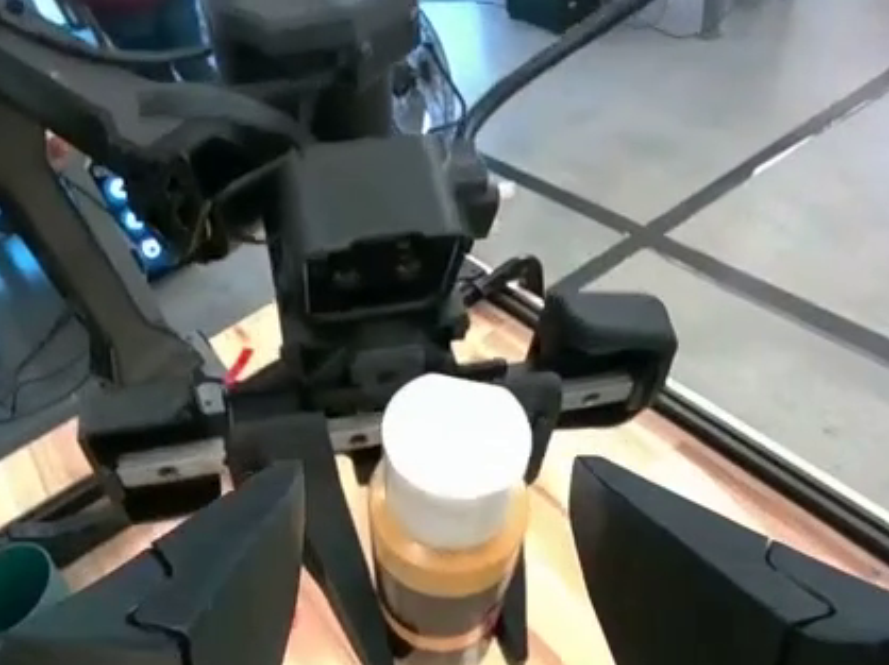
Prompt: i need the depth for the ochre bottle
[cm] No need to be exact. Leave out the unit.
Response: 12

